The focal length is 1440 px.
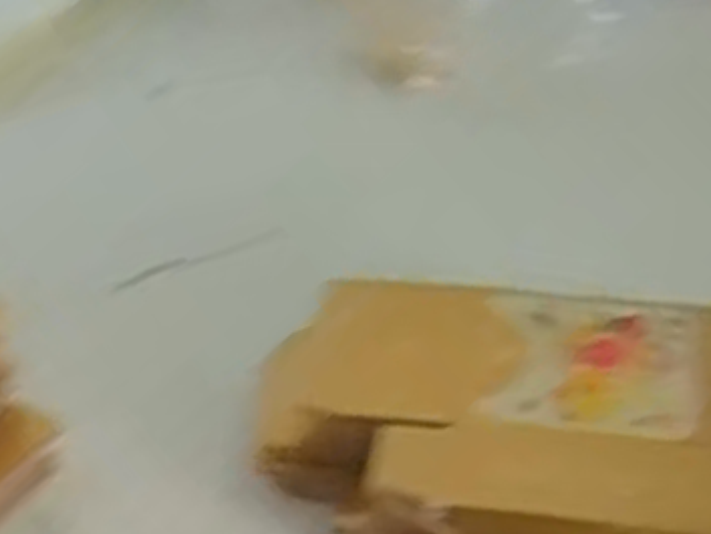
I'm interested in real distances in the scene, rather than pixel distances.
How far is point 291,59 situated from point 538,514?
1.337 ft

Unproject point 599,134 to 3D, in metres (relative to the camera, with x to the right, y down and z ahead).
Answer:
(0.121, -0.066, 0.762)

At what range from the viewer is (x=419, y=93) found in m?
0.77

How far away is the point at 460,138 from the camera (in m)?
0.78

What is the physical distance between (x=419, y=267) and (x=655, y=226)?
0.13 metres

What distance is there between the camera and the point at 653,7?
0.81m

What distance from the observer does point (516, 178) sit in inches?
30.56

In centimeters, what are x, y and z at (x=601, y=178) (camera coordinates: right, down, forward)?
(12.4, -4.4, 76.8)

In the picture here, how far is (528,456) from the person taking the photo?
0.47 metres

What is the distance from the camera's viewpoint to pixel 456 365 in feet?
1.63

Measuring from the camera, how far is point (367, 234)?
815 millimetres

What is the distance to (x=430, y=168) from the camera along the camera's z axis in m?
0.79

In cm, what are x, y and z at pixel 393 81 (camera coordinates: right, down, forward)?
(1.8, -9.7, 78.1)

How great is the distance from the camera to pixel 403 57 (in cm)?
77.3
